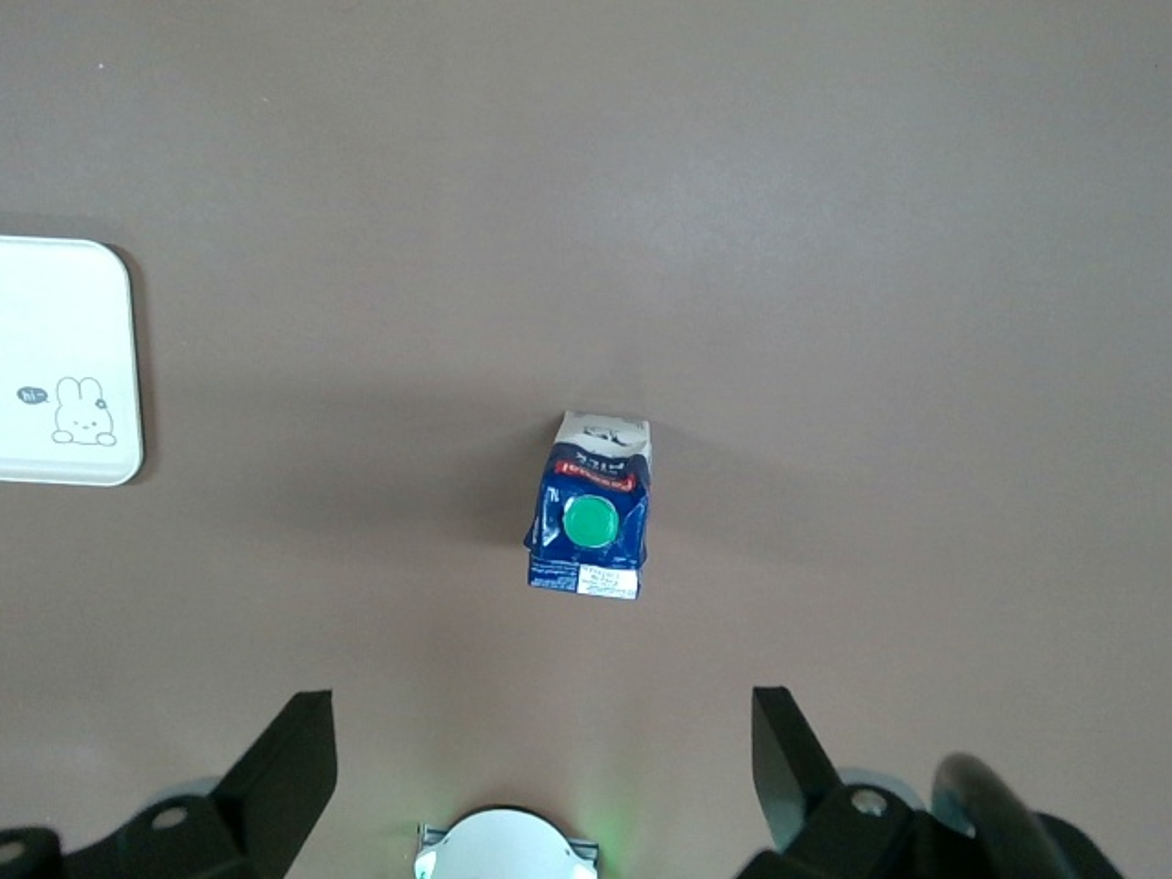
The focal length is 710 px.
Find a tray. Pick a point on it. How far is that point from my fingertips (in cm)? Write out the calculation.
Where the fingertips would meet: pixel (543, 700), depth ≈ 16.4 cm
Tray: pixel (65, 347), depth ≈ 63.3 cm
Forward = object depth - fingertip depth = 63.3 - 16.4 = 46.9 cm
Right of the fingertips ≈ -46.2 cm
Down from the fingertips ≈ -14.6 cm
Distance = √(forward² + right² + down²) = √(46.9² + (-46.2)² + (-14.6)²) = 67.4 cm
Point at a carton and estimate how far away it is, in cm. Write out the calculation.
Position in the image: (594, 508)
Edge pixels: (538, 500), (649, 509)
Span in pixels = √((649 - 538)² + (509 - 500)²) = 111 px
True span ≈ 7.2 cm
Depth = focal length × true span / span in pixels = 710 × 7.2 / 111 = 46.1 cm
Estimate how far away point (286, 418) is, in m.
0.644
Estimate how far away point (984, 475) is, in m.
0.635
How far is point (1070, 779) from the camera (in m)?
0.696
